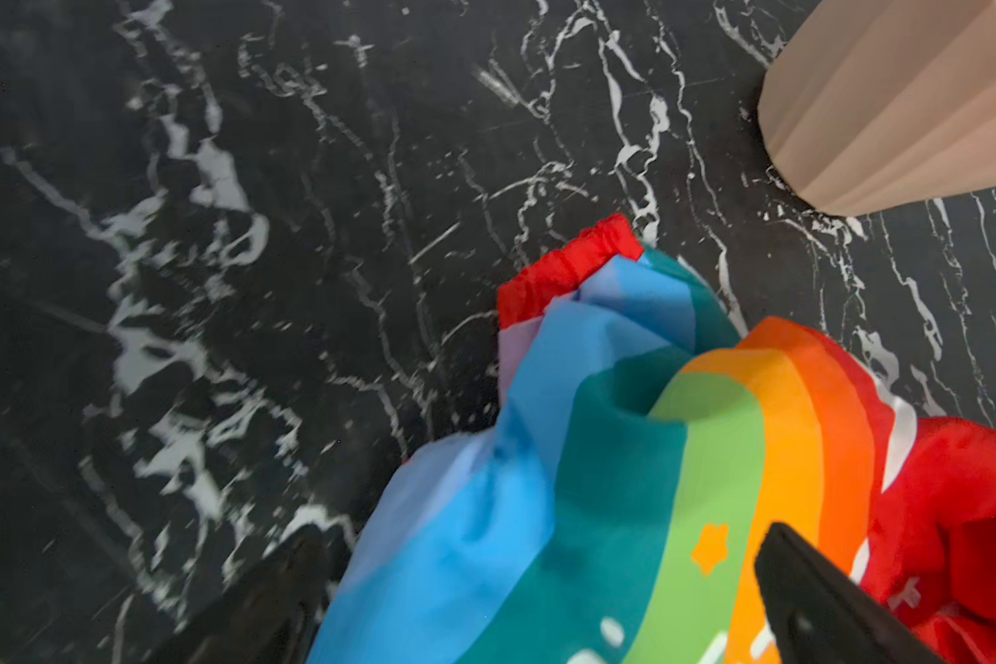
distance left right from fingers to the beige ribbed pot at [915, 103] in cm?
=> right: 15.0
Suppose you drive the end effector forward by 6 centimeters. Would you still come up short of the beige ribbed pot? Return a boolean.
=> True
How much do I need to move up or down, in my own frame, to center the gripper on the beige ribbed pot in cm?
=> up: 7.2
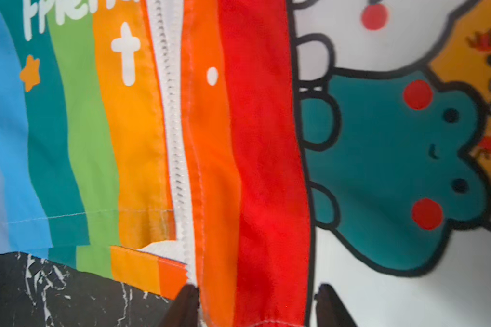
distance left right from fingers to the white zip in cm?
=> left: 4.8
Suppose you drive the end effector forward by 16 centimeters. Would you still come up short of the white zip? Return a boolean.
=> False
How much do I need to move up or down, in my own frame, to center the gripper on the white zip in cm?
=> up: 4.1
